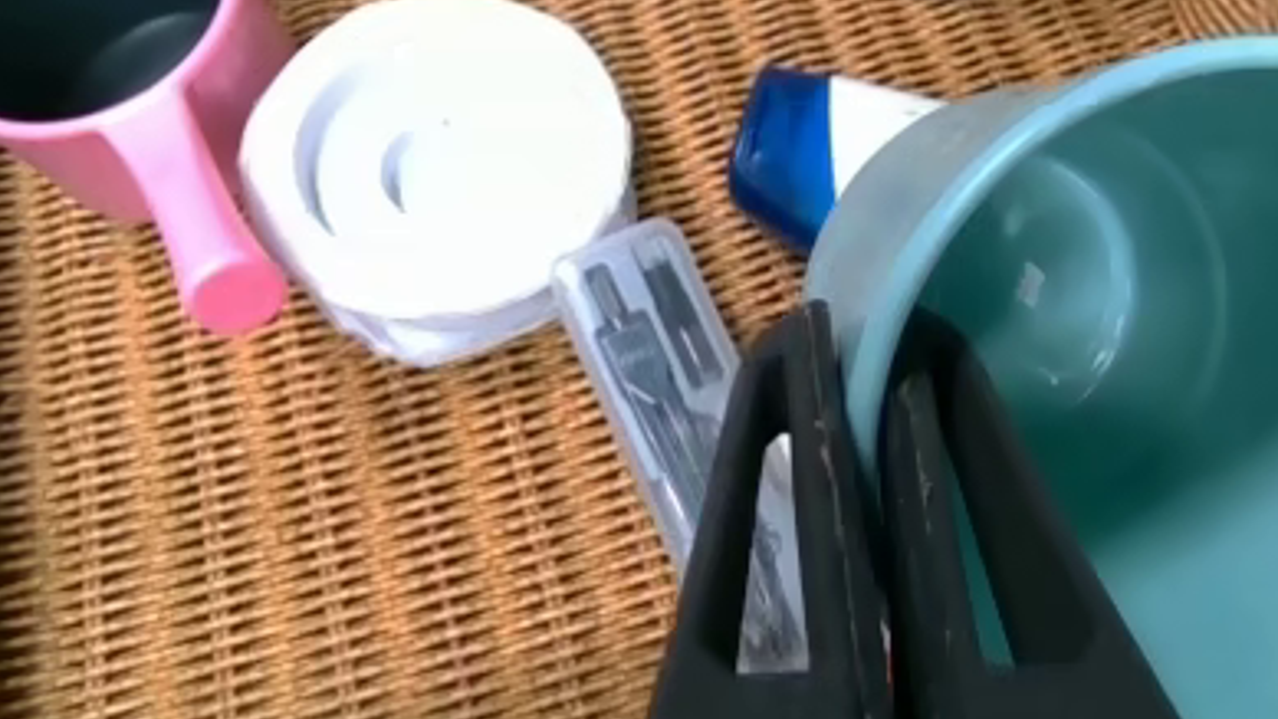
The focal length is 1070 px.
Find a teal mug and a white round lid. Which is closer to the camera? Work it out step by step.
Teal mug: at (1276, 382), depth ≈ 16.1 cm
White round lid: at (441, 152), depth ≈ 29.6 cm
Depths: 16.1 < 29.6
Closer to the camera: teal mug
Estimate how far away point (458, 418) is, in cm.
29.7
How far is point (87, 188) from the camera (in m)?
0.294
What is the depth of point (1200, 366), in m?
0.173
